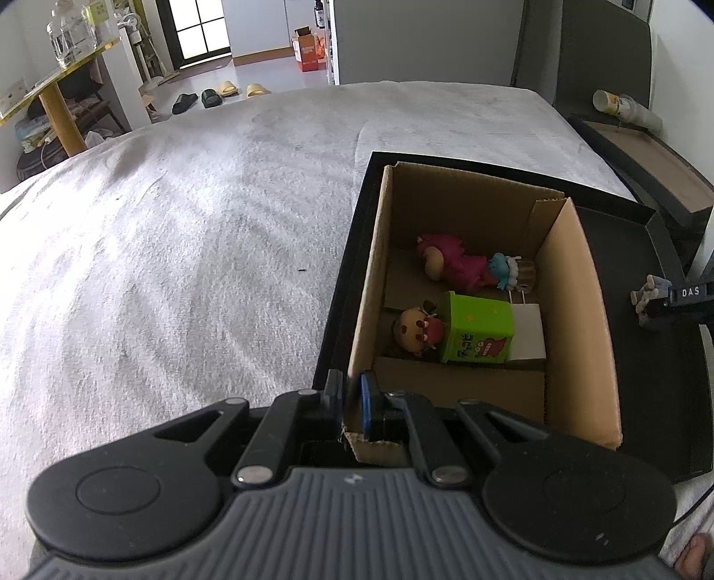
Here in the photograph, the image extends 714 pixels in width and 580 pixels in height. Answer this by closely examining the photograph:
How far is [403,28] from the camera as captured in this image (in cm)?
104.4

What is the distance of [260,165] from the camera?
38.6 cm

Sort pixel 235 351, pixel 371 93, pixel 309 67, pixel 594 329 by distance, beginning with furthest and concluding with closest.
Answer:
pixel 309 67, pixel 371 93, pixel 235 351, pixel 594 329

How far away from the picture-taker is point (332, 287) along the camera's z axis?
26.8cm

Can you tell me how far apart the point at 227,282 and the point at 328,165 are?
0.636ft

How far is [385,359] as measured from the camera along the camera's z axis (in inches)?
8.55

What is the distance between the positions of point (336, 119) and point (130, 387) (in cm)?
44.4

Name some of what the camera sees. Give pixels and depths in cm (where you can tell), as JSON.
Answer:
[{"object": "bedsheet", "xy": [178, 222], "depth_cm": 33.3}, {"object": "window", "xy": [200, 27]}, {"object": "cardboard box", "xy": [575, 321], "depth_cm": 16.8}]

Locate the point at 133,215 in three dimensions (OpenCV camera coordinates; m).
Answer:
(-0.287, -0.109, 0.356)

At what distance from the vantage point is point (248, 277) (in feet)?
0.91

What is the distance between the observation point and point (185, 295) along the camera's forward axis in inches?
10.68

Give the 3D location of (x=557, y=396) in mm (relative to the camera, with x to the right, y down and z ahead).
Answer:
(129, 61, 172)

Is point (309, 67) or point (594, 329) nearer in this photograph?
point (594, 329)

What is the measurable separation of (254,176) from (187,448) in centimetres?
36.6

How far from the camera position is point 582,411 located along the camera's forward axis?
141mm

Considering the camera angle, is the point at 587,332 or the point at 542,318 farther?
the point at 542,318

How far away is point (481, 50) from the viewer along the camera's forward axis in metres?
1.08

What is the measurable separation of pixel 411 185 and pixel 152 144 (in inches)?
20.87
